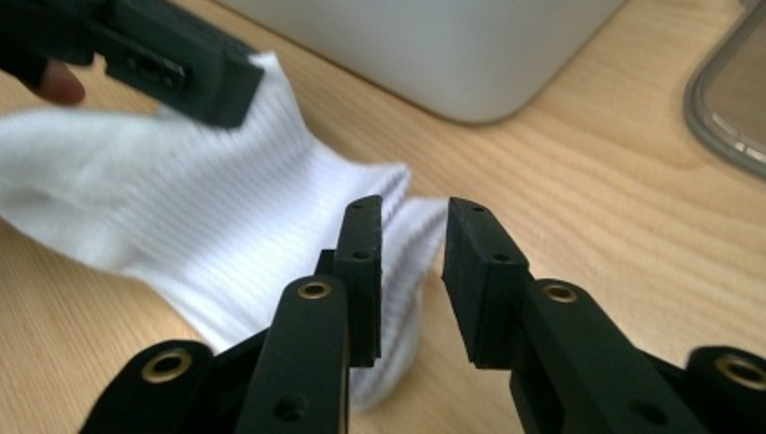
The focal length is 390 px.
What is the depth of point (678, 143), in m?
0.161
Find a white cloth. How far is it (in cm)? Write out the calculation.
Pixel: (192, 207)
Edges: (168, 299), (293, 96)
Apparent size = √((293 - 168)² + (299 - 96)²) = 238 px
True size ≈ 9.1 cm
Distance = focal length × true size / apparent size = 390 × 9.1 / 238 = 14.9 cm
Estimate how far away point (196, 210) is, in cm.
14.5
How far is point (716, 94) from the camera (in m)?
0.172
